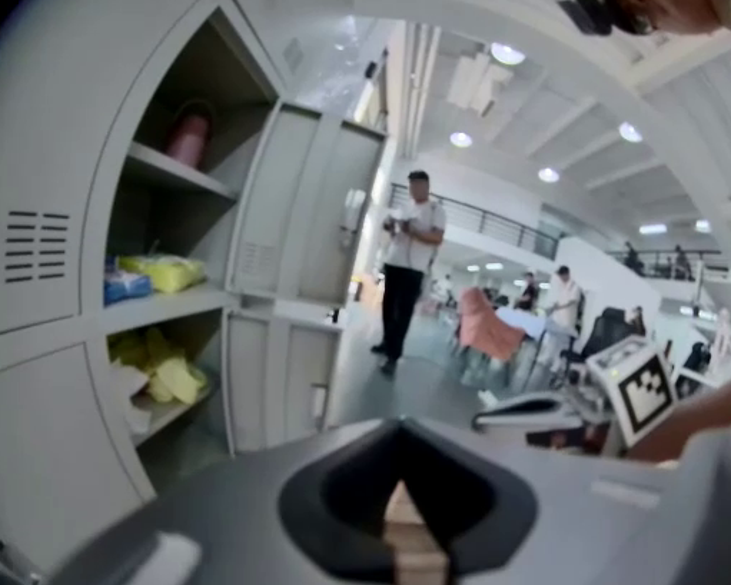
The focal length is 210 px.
The distance between the lens and the surface at x=415, y=358 is 2.15m.
Of the surface at x=519, y=186 and the surface at x=239, y=429, the one sitting further away is the surface at x=519, y=186.
The estimated depth of the surface at x=401, y=371 from the camera is 1.80m.
In this photo, of the surface at x=499, y=233 and the surface at x=401, y=389, the one closer to the camera is the surface at x=401, y=389.
The distance between the camera and the surface at x=522, y=132 comes out to 3.67m.
